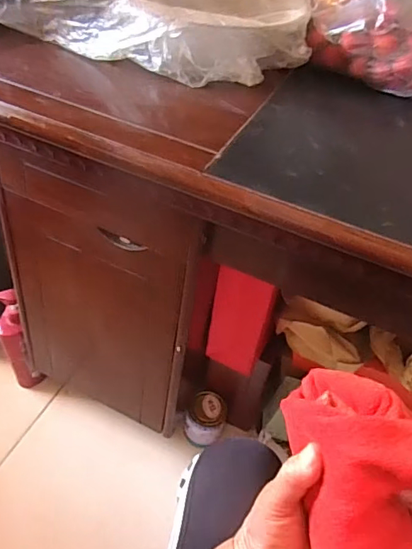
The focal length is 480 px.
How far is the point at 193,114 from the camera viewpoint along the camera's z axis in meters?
0.638

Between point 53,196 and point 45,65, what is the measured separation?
0.197 m

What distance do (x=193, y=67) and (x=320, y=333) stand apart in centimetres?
49.0

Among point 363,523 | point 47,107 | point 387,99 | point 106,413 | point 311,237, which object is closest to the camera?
point 363,523

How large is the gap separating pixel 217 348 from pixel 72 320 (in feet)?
0.881

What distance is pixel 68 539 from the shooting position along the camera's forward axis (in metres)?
0.951

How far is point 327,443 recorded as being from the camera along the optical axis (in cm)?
32.0

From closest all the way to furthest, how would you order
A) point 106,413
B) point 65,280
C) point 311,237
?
point 311,237, point 65,280, point 106,413

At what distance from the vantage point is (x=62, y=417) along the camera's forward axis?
3.322ft

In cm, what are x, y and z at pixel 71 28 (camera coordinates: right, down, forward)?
(-18.3, -33.5, 63.3)

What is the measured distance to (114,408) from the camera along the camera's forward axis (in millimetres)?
1018

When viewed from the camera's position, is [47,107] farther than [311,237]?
Yes

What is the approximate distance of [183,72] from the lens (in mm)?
605

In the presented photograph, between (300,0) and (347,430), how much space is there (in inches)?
23.51

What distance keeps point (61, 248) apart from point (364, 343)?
0.532 m

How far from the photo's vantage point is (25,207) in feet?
2.329

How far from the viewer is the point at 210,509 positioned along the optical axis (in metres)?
0.528

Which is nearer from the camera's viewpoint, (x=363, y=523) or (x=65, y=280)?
(x=363, y=523)

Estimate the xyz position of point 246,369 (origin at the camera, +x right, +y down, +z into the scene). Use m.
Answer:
(0.073, 0.170, 0.882)

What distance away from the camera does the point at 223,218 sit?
501 millimetres

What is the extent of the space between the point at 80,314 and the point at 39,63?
0.417m

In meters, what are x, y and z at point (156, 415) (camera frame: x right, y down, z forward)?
(-0.095, 0.269, 0.941)

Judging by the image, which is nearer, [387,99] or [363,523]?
[363,523]
